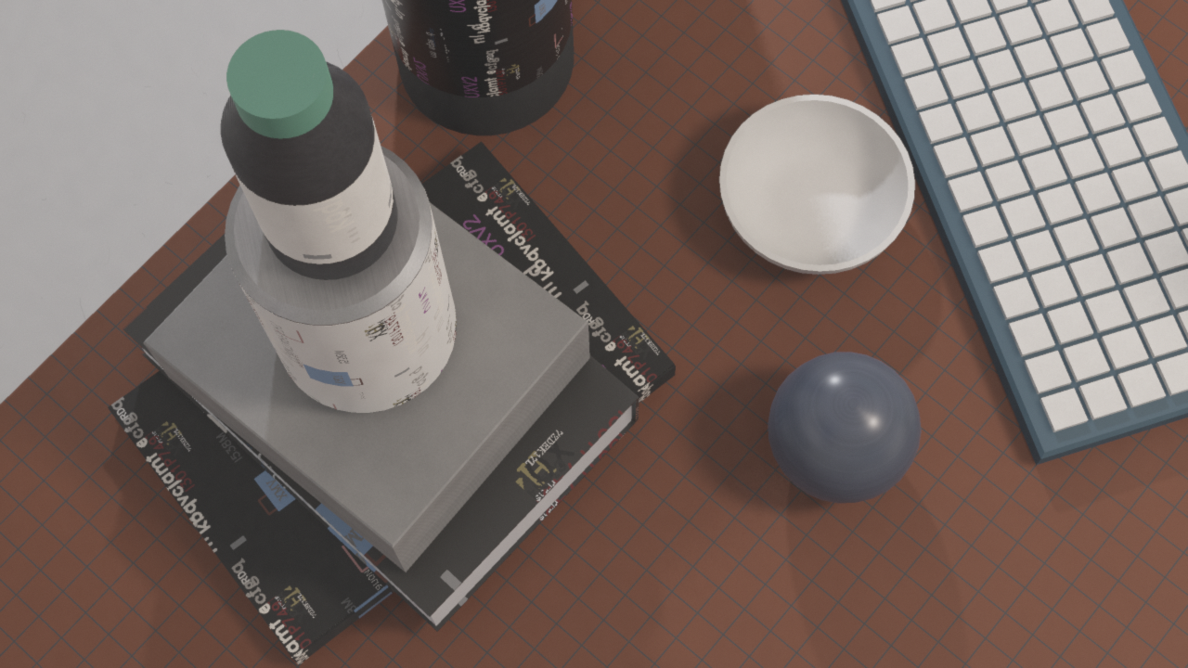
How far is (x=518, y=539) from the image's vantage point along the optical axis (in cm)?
77.0

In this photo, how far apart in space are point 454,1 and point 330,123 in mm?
221

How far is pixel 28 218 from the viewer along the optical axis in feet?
4.936

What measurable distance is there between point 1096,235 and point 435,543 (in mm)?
342

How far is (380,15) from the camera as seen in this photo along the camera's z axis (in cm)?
157.0

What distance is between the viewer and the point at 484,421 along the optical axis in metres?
0.706

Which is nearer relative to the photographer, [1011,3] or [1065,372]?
[1065,372]

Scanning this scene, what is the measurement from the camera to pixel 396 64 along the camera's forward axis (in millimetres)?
871

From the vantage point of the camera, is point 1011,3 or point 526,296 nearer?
point 526,296

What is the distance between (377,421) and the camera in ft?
2.319

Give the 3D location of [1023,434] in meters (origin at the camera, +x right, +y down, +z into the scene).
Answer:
(0.197, 0.046, 0.798)

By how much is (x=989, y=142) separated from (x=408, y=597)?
13.80 inches

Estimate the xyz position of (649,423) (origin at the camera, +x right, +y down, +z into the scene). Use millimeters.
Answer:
(26, 41, 804)

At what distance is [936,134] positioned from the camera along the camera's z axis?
83.5 cm

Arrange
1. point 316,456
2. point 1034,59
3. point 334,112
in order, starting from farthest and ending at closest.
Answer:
point 1034,59 → point 316,456 → point 334,112

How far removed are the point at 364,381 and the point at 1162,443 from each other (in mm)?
373

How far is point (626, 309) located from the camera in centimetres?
80.9
